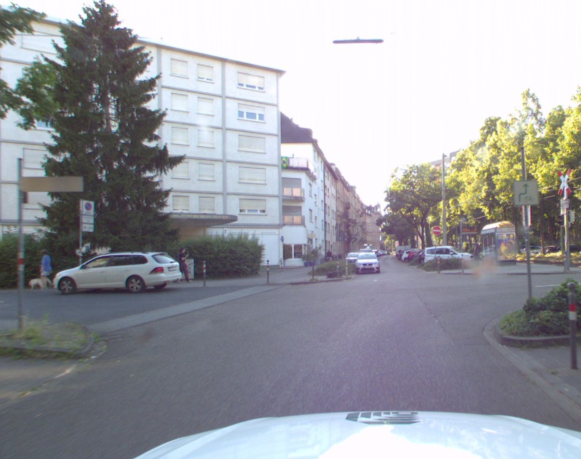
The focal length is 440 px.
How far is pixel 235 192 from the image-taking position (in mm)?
42094

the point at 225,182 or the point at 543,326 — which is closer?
the point at 543,326

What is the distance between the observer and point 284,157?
156 ft

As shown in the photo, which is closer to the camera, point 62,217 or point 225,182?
point 62,217

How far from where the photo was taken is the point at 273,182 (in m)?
43.4

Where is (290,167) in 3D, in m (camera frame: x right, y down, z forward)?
(0.29, -6.51, 48.06)

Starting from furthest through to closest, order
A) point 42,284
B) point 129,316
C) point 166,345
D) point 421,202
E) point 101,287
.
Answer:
point 421,202 → point 42,284 → point 101,287 → point 129,316 → point 166,345

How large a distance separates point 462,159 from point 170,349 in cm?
7448

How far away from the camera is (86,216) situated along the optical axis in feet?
67.3

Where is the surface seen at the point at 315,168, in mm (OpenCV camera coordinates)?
(3338, -7140, 53267)

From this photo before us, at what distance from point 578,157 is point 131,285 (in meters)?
30.8

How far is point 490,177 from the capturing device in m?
50.4

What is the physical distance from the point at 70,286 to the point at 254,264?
1209cm

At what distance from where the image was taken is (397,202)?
49183mm

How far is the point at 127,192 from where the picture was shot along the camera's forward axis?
23.1m

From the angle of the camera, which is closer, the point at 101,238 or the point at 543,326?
the point at 543,326

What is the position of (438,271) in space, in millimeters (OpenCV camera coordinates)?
(8639, 2434, 24478)

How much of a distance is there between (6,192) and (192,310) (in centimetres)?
2929

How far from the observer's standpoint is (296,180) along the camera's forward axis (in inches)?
1912

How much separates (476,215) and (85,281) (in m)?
63.0

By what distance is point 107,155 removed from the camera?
2544 centimetres

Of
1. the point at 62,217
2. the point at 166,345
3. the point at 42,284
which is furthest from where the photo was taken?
the point at 62,217

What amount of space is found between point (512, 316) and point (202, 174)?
120ft
